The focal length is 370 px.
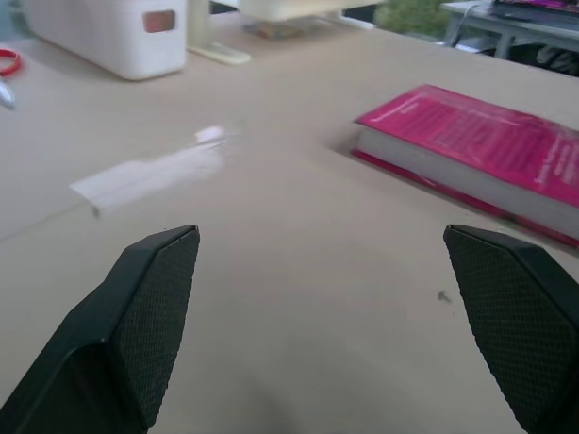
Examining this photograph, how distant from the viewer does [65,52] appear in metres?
0.44

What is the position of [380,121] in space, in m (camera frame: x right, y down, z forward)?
(0.076, -0.080, 0.308)

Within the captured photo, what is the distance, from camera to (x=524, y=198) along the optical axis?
25.4 cm

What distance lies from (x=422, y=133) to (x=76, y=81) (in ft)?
1.10

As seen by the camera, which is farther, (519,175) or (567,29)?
(567,29)

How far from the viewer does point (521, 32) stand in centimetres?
104.3

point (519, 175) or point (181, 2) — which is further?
point (181, 2)

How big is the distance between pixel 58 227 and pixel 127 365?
17.2 cm

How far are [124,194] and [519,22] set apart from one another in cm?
124.5

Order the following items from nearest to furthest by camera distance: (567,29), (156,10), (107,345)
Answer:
(107,345) < (156,10) < (567,29)

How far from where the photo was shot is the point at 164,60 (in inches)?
15.45

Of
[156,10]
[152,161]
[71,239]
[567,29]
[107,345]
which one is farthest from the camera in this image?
[567,29]

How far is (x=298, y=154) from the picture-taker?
0.29 m

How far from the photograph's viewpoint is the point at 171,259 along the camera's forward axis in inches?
3.19

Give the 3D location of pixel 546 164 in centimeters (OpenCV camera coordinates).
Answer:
(19.5, -4.0, 27.9)

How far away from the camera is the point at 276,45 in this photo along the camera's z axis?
0.55 meters

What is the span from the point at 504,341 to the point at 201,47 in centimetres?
51.4

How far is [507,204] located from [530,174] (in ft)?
0.09

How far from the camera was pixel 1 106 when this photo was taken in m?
0.31

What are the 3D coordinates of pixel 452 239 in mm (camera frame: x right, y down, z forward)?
(43, 6, 98)

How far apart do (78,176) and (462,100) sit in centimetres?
35.2

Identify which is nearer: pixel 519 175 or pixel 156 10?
pixel 519 175

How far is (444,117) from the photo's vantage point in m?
0.33
